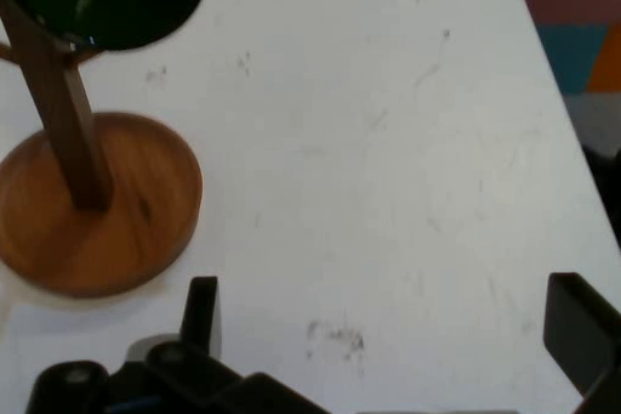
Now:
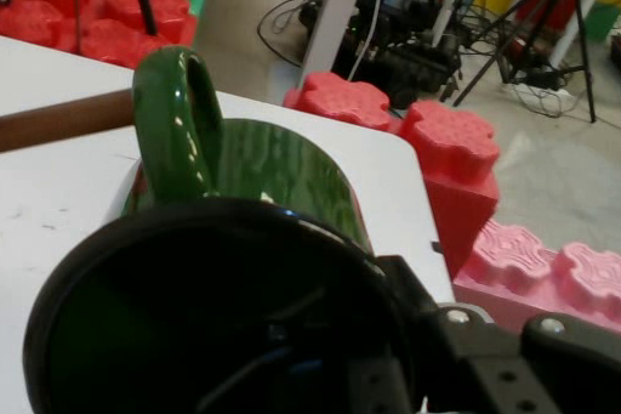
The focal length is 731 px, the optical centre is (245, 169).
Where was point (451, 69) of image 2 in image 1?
out of view
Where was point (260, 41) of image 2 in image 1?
out of view
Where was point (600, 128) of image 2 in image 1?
out of view
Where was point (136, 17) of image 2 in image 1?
out of view
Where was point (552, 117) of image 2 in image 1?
out of view
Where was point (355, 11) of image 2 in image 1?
out of view
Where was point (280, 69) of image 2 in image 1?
out of view
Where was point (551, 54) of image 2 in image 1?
out of view
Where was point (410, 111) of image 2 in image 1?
out of view
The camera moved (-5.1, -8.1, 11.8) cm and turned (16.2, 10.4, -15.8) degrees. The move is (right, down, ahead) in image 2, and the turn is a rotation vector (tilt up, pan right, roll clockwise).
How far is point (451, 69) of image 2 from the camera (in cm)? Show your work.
Match in image 1: out of view, so can't triangulate
Estimated depth ≈ 216.6 cm
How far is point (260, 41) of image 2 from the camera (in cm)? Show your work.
Match in image 1: out of view, so can't triangulate
Estimated depth ≈ 235.7 cm
